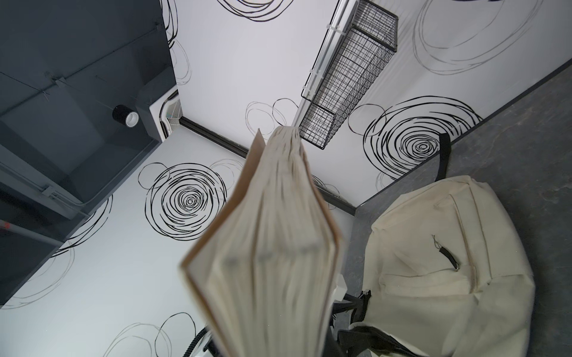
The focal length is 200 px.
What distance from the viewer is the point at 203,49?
67.4 cm

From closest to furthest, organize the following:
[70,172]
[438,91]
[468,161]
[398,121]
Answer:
[468,161], [438,91], [398,121], [70,172]

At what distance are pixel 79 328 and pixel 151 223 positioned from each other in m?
0.320

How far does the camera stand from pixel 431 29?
0.438m

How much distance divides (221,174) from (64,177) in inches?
115.52

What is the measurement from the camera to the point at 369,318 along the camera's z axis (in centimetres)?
51.6

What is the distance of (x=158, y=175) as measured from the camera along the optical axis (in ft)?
2.772

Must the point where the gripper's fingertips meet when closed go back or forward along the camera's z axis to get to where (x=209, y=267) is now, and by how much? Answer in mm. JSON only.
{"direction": "back", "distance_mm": 49}

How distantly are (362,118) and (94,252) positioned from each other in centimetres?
98.8

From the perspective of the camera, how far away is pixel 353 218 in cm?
97.6

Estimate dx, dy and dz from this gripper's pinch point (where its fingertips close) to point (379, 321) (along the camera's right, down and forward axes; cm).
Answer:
(23.8, 27.1, 38.5)

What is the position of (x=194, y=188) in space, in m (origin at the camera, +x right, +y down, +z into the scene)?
(-0.365, 0.043, 0.857)

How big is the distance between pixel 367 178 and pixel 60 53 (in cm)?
307.4

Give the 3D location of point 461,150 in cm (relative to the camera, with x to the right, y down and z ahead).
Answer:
(46.0, -6.4, 50.6)

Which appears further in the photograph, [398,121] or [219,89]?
[219,89]

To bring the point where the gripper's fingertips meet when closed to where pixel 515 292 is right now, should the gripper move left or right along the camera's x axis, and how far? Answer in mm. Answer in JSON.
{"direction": "right", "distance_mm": 315}

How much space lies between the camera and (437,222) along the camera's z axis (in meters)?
0.430

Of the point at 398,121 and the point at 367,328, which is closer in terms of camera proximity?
the point at 367,328

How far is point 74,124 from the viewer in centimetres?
238.2

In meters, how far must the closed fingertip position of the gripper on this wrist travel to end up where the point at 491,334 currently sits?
0.357

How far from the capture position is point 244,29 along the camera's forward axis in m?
0.579

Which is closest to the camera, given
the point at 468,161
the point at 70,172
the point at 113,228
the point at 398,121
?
the point at 468,161

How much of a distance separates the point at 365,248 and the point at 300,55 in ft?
2.092

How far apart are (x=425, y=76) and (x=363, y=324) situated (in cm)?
61.2

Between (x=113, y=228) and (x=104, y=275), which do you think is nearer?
(x=104, y=275)

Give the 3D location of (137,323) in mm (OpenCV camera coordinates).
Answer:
(-442, 419, 617)

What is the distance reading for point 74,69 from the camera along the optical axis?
7.122 feet
